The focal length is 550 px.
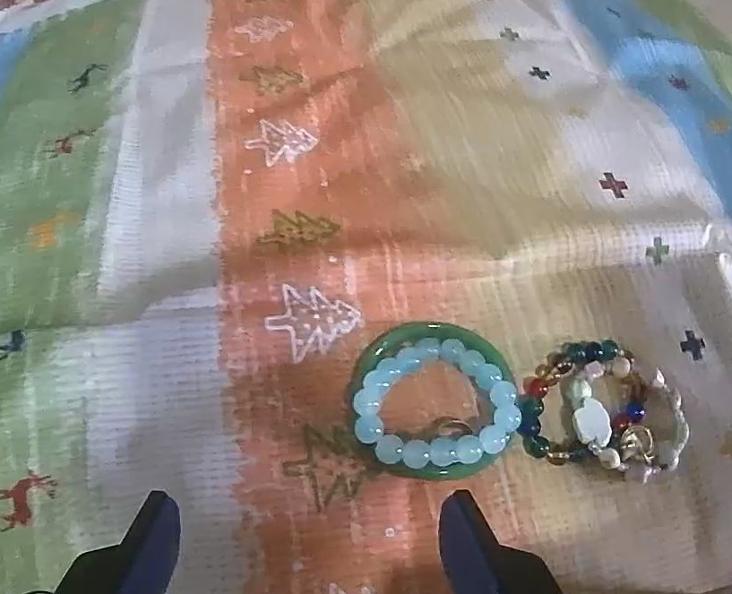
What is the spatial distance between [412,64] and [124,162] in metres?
0.21

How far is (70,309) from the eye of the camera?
0.25m

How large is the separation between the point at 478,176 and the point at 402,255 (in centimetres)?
8.1

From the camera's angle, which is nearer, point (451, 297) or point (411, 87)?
point (451, 297)

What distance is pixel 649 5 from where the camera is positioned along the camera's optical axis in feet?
1.53

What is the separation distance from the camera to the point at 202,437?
217 mm

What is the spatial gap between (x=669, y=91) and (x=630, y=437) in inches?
11.91

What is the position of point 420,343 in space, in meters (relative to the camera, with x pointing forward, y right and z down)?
(0.247, 0.025, 0.021)

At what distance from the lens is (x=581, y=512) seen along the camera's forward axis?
0.687ft

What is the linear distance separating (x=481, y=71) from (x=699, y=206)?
0.17 metres

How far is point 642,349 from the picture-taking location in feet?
0.82

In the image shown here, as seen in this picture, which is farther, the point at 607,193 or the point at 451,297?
the point at 607,193

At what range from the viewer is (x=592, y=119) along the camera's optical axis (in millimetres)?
339

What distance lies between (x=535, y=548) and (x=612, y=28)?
0.44m

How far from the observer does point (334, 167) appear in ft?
1.02

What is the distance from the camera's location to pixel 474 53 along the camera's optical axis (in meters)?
0.38

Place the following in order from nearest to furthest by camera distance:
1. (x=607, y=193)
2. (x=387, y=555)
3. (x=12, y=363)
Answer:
(x=387, y=555)
(x=12, y=363)
(x=607, y=193)

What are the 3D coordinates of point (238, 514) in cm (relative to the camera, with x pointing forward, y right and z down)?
(19.9, -4.9, 8.5)

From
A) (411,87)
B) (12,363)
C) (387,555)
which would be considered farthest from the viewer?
(411,87)

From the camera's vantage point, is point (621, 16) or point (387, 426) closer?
point (387, 426)

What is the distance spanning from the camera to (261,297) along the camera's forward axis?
249 mm

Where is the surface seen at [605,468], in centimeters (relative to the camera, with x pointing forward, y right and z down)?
(22.0, 10.8, 7.2)

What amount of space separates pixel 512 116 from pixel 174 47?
253 mm
